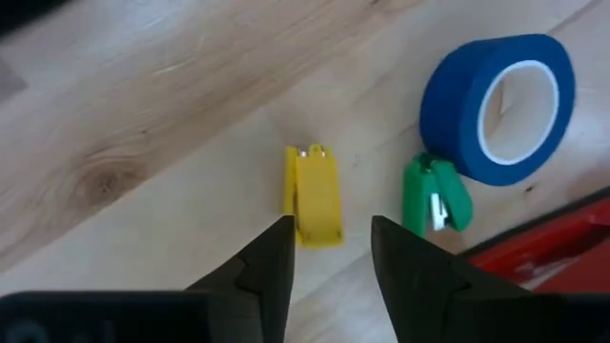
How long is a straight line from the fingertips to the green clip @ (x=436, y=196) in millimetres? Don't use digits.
fifty-seven millimetres
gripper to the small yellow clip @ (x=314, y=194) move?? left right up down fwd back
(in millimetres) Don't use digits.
eight millimetres to the left / nine millimetres up / nine millimetres forward
